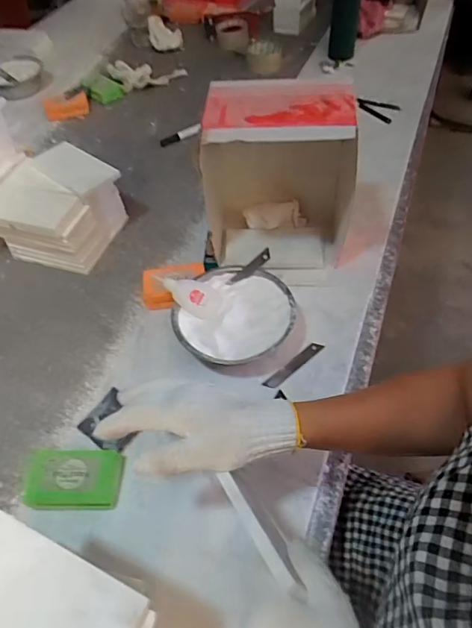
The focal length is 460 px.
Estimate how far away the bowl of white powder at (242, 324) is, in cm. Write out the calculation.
Edge pixels: (170, 314), (297, 314)
Physical size ≈ 17.5 cm
Size in the image = 297 - 170 = 127 px
Depth = focal length * physical size / size in the image = 460 * 17.5 / 127 = 63.4 cm
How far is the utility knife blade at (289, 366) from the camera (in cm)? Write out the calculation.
Edge pixels: (267, 387), (320, 344)
Physical size ≈ 9.1 cm
Size in the image = sqrt((320 - 267)^2 + (387 - 344)^2) = 68 px
Depth = focal length * physical size / size in the image = 460 * 9.1 / 68 = 61.6 cm
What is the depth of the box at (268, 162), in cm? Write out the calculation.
Edge pixels: (278, 79), (278, 269)
Physical size ≈ 27.3 cm
Size in the image = 269 - 79 = 190 px
Depth = focal length * physical size / size in the image = 460 * 27.3 / 190 = 66.1 cm
